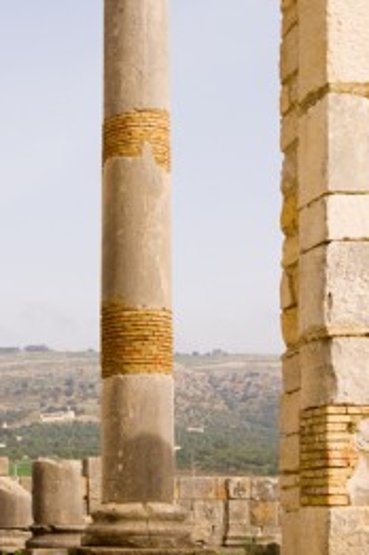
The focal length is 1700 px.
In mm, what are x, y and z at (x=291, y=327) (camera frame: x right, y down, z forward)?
(649, 301, 10395)

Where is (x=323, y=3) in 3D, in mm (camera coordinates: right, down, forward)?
(792, -1565, 9683)

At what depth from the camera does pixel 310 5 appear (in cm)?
995

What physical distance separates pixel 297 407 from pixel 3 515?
12395 mm

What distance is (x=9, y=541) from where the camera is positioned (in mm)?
20875

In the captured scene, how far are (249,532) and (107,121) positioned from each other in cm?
849

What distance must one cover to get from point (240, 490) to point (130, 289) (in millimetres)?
8350

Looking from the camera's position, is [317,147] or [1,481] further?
[1,481]

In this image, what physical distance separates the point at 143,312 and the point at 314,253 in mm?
6056

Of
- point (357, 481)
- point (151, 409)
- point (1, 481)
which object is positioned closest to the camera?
point (357, 481)

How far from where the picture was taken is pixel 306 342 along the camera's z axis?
976cm

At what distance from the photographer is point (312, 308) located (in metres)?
9.62

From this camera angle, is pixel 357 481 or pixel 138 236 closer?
pixel 357 481

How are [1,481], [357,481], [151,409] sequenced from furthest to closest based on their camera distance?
[1,481]
[151,409]
[357,481]

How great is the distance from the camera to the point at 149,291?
15.6 meters

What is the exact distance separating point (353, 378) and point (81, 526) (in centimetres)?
1097

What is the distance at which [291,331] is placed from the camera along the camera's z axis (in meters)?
10.4

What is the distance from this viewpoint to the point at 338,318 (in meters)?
9.42

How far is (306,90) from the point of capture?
9.98 m

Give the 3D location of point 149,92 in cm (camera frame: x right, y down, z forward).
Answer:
(-33, -174, 1590)

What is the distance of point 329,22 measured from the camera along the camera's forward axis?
9.62 m

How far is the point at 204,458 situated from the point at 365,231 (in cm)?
5855
